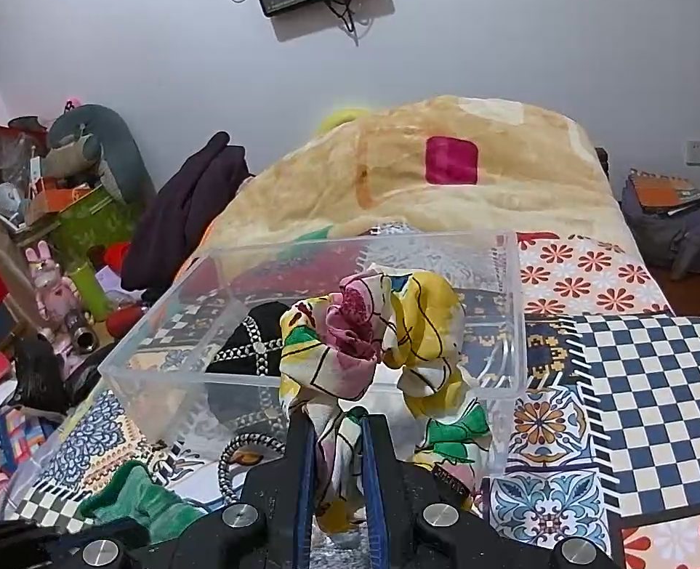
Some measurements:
(1) what depth is the spot at (203, 211) at
Round it. Reply in plain English.
Solution: Relative to the camera, the spot at (203, 211) sits at a depth of 88 centimetres.
(2) what depth is the spot at (169, 64) at
Round it. Reply in plain English.
Solution: Relative to the camera, the spot at (169, 64) sits at a depth of 149 centimetres.
(3) what depth is the spot at (216, 483) at
Round it. Reply in plain English.
Solution: Relative to the camera, the spot at (216, 483) sits at a depth of 25 centimetres.
(4) what depth is the spot at (548, 107) at
Round it. Reply in plain English.
Solution: Relative to the camera, the spot at (548, 107) sits at a depth of 133 centimetres.
(5) what depth is the spot at (595, 458) at
Round it. Reply in plain English.
Solution: Relative to the camera, the spot at (595, 458) sits at a depth of 21 centimetres.
(6) what depth is the spot at (549, 429) at
Round it. Reply in plain English.
Solution: Relative to the camera, the spot at (549, 429) sits at a depth of 24 centimetres.
(7) depth from camera for the spot at (14, 65)
Round it. Reply in plain English.
Solution: Seen from the camera, the spot at (14, 65) lies at a depth of 154 centimetres.
(8) Tell me how far it is between the spot at (595, 458) and the spot at (203, 211). Round it. Reply in plain English.
Solution: The real-world distance between the spot at (595, 458) and the spot at (203, 211) is approximately 84 centimetres.
